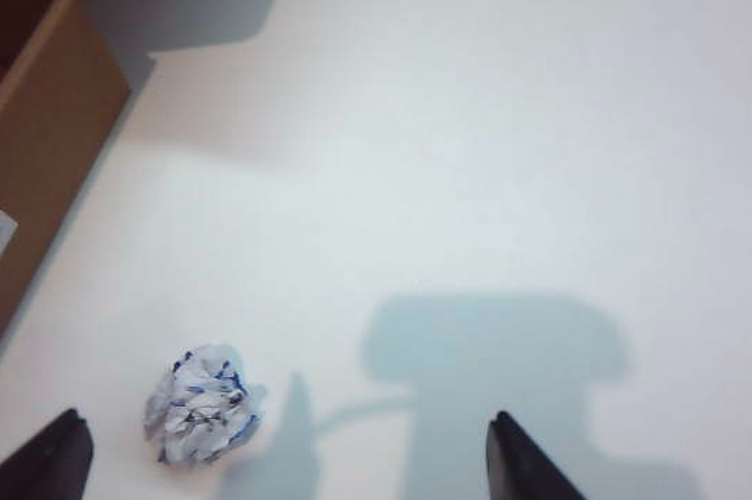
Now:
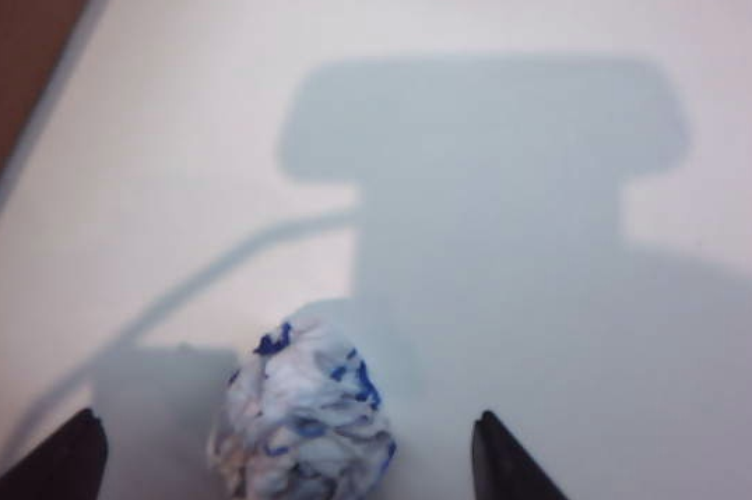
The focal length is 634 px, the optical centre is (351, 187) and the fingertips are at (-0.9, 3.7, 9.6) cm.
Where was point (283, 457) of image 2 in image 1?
[182, 409]
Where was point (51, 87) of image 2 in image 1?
[51, 249]
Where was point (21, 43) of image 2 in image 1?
[37, 221]
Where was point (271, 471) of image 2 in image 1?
[175, 418]
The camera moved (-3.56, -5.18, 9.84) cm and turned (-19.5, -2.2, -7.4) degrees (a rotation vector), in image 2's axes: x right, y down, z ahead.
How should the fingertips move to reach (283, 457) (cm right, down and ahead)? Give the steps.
Match in image 1: (182, 409)
Lens distortion: small
Corrected for the turn = (182, 409) rotated by (19.5, 2.2, 7.4) degrees = (204, 164)
Shift in y = 164 − 457 = -293 px
Pixels from centre = 164 − 187 = -23 px
Depth = (focal length × move down − pixels from centre × move ahead) ÷ shift = (634 × (-5.18) − (-23) × 9.84) ÷ (-293) = (-3284.12 − (-226.32)) ÷ (-293) = -3057.8 ÷ (-293) = 10.4 cm
Right of the camera = (x − centre x) × depth ÷ focal length = (283 − 351) × 10.4 ÷ 634 = -1.1 cm
Down from the camera = (y − centre y) × depth ÷ focal length = (457 − 187) × 10.4 ÷ 634 = 4.4 cm
Offset = (right, down, depth) − fingertips = (-1.1, 4.4, 10.4) − (-0.9, 3.7, 9.6) = (-0.2, 0.7, 0.8) cm
Between the fingers? maybe
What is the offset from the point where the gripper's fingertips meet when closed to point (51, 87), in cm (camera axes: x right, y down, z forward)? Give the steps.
Match in image 1: (51, 249)
Lens distortion: small
Corrected for the turn = (51, 249) rotated by (19.5, 2.2, 7.4) degrees = (79, -8)
Shift in y = -8 − 87 = -95 px
Pixels from centre = -8 − 187 = -195 px
Depth = (focal length × move down − pixels from centre × move ahead) ÷ shift = (634 × (-5.18) − (-195) × 9.84) ÷ (-95) = (-3284.12 − (-1918.8)) ÷ (-95) = -1365.32 ÷ (-95) = 14.4 cm
Right of the camera = (x − centre x) × depth ÷ focal length = (51 − 351) × 14.4 ÷ 634 = -6.8 cm
Down from the camera = (y − centre y) × depth ÷ focal length = (87 − 187) × 14.4 ÷ 634 = -2.3 cm
Offset = (right, down, depth) − fingertips = (-6.8, -2.3, 14.4) − (-0.9, 3.7, 9.6) = (-5.9, -6.0, 4.8) cm
Between the fingers? no
